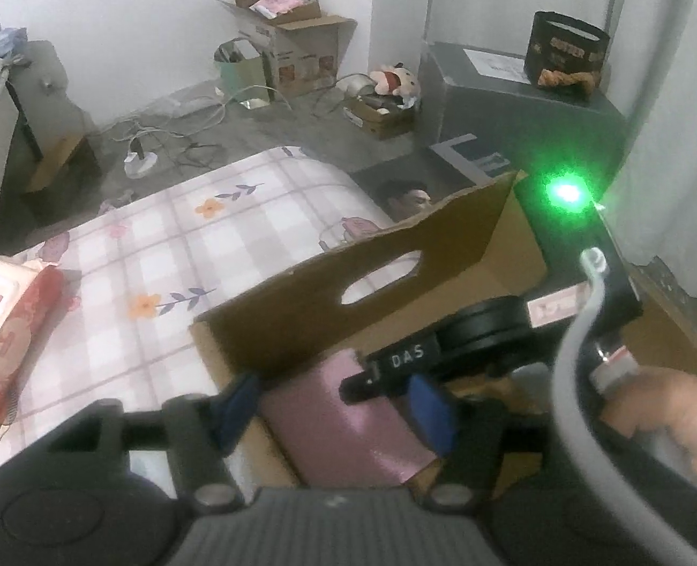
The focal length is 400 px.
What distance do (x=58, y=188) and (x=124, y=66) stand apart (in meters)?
0.693

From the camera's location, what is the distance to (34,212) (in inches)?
38.29

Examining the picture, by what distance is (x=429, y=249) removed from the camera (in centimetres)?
31.1

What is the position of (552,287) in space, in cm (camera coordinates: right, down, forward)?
(9.4, 0.2, 16.9)

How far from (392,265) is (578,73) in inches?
34.42

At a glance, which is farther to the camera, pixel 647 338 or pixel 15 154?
pixel 15 154

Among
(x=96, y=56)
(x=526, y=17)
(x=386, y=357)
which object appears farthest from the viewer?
(x=96, y=56)

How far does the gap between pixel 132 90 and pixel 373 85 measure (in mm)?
1040

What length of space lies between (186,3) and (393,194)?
1478 mm

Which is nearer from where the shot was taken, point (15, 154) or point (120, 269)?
point (120, 269)

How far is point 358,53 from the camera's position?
137.3cm

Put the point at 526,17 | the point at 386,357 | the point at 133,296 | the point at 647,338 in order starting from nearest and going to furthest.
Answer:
the point at 386,357
the point at 647,338
the point at 133,296
the point at 526,17

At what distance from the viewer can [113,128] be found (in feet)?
4.645

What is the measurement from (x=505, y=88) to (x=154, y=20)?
1388 mm

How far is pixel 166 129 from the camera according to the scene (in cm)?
140.0

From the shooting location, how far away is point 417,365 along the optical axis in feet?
0.625

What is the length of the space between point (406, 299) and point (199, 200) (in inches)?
10.68

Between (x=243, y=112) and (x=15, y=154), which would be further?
(x=243, y=112)

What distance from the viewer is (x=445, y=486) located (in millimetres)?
63

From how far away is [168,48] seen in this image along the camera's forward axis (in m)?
1.377

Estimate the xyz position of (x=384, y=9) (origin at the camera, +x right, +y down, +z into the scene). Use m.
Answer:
(0.139, -0.998, 1.213)

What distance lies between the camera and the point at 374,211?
45.9 cm

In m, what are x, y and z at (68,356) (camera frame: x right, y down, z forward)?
(-0.269, 0.070, 0.312)
